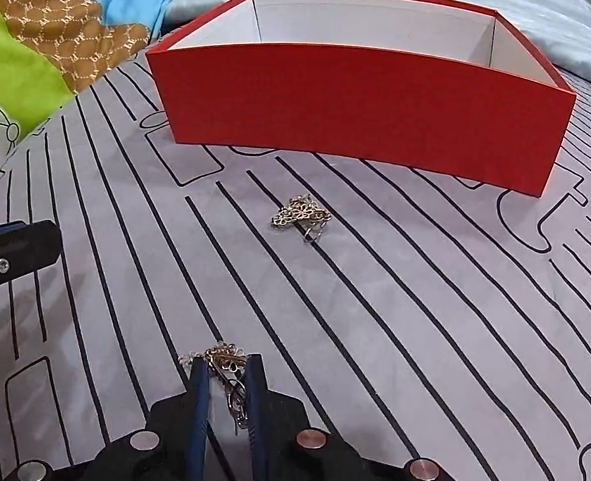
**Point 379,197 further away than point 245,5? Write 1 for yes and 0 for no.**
0

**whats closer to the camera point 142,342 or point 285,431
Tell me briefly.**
Point 285,431 is in front.

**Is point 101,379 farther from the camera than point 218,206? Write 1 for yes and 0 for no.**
0

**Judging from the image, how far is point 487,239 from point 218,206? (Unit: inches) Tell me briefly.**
Close to 5.3 inches.

